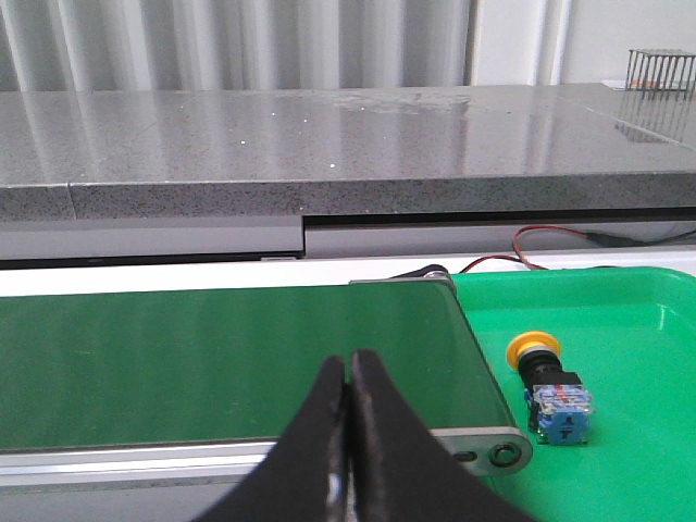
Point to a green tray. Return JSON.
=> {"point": [631, 327]}
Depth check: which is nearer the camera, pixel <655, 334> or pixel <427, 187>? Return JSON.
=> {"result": "pixel <655, 334>"}
